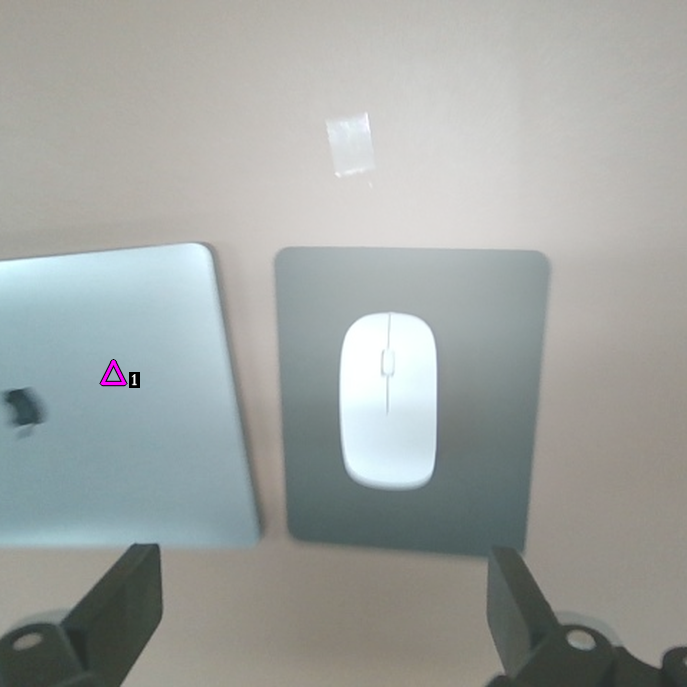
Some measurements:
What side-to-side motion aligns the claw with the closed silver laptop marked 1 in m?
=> left: 0.152
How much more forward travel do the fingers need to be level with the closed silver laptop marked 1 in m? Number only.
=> 0.201
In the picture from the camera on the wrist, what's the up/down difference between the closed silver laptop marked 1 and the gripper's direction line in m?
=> up: 0.030
